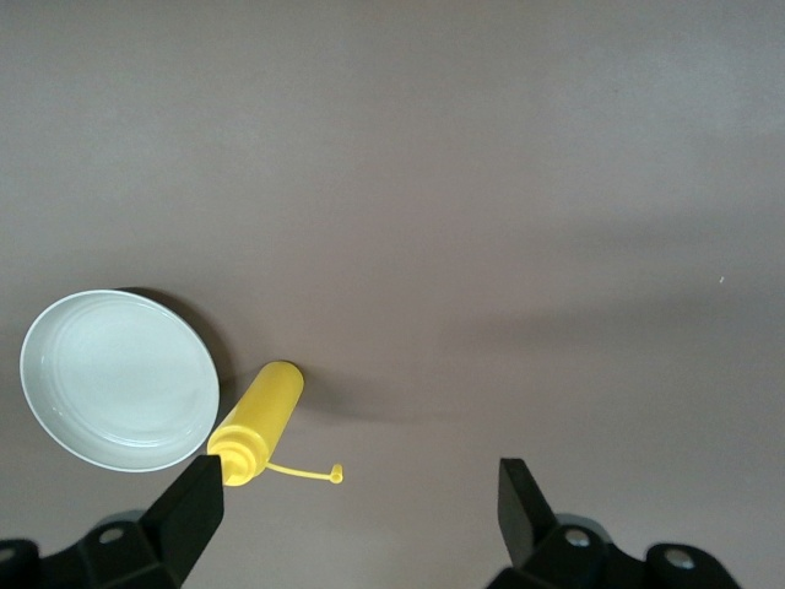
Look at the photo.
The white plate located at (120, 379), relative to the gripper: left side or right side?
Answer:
left
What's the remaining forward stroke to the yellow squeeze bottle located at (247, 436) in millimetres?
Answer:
approximately 185 mm
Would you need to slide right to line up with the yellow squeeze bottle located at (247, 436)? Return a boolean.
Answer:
false
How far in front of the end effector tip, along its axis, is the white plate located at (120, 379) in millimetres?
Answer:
approximately 322 mm
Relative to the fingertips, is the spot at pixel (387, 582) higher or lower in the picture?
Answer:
lower
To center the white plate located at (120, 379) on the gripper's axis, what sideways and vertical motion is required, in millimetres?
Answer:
left by 271 mm, down by 64 mm
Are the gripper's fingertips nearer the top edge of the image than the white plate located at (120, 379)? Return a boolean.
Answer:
false
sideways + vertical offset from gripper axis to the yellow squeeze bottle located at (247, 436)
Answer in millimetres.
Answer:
left by 99 mm, down by 67 mm
